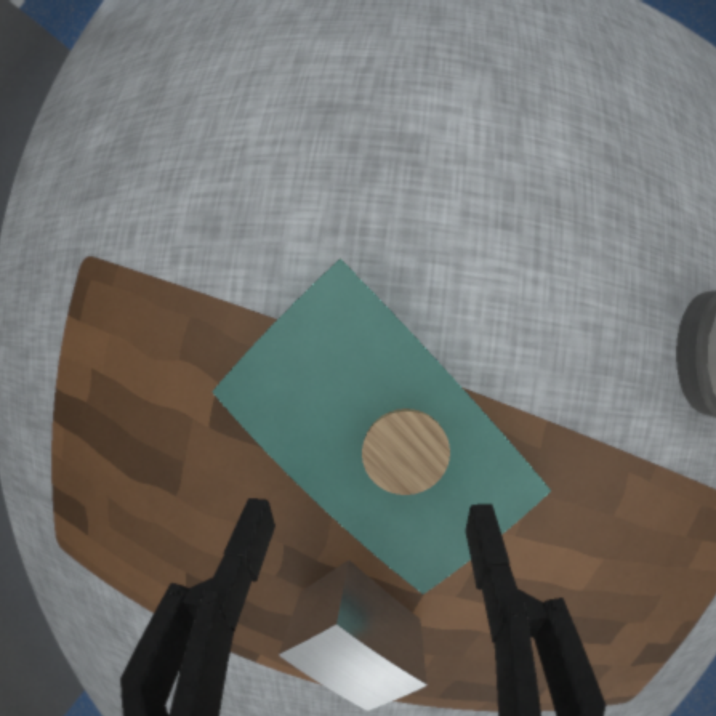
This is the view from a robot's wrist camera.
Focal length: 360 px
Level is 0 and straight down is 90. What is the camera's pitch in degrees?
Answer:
84°
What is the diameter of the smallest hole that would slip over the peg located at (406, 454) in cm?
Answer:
4cm
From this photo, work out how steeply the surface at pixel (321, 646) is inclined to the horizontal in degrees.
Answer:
0°
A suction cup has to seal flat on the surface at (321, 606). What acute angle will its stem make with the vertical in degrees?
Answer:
90°
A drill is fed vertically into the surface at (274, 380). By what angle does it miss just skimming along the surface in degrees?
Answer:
90°
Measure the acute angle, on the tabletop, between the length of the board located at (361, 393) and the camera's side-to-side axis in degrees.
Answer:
46°
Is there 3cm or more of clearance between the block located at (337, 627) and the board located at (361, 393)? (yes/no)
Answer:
no
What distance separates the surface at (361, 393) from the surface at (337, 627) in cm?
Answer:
11cm
